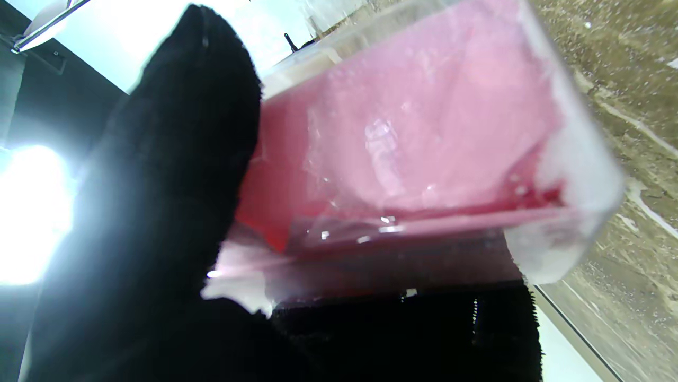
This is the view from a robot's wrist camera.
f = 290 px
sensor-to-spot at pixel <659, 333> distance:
0.21 m
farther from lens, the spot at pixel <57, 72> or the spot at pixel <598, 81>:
The spot at pixel <57, 72>
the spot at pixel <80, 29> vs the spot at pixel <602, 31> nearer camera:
The spot at pixel <602, 31>
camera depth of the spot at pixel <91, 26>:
2.45 m
